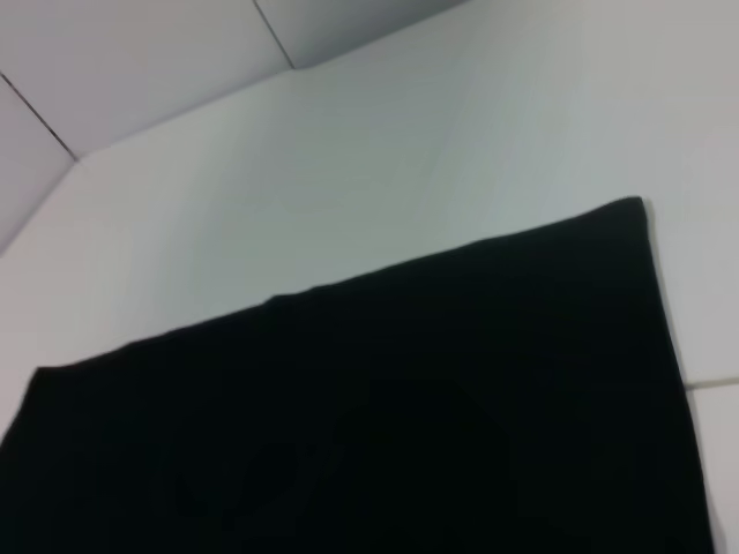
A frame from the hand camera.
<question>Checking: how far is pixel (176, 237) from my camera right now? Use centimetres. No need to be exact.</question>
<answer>74 centimetres</answer>
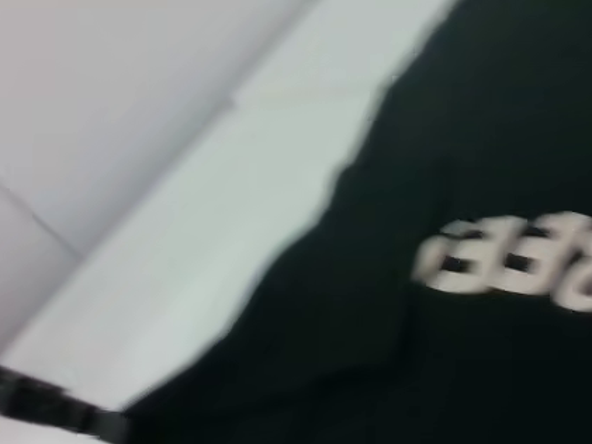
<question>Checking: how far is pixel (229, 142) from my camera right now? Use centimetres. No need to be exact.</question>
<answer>86 centimetres</answer>
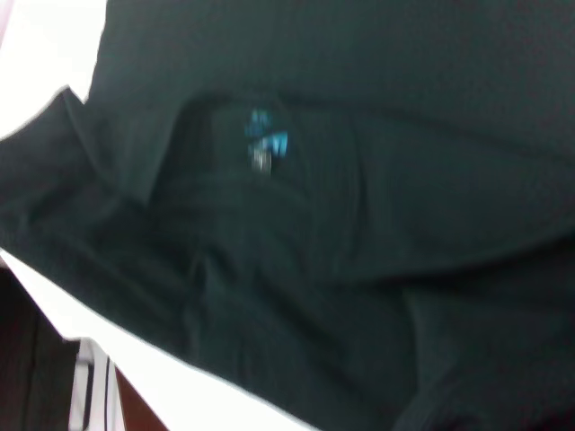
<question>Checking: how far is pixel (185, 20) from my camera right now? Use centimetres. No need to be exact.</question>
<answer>46 centimetres</answer>
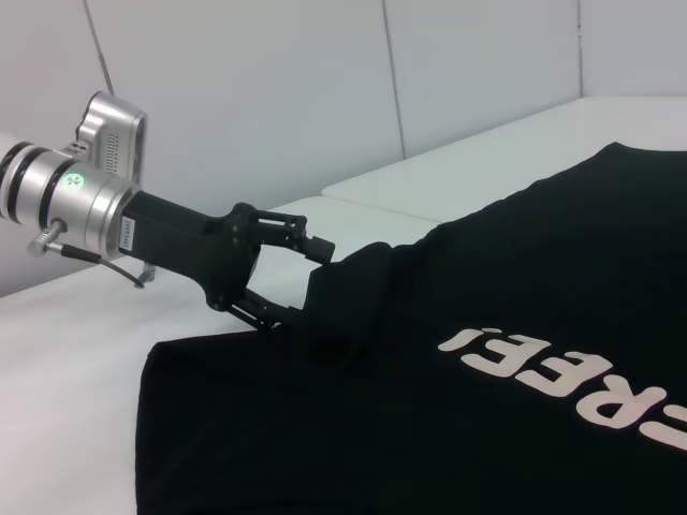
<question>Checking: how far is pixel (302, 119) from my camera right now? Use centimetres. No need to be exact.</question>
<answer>95 centimetres</answer>
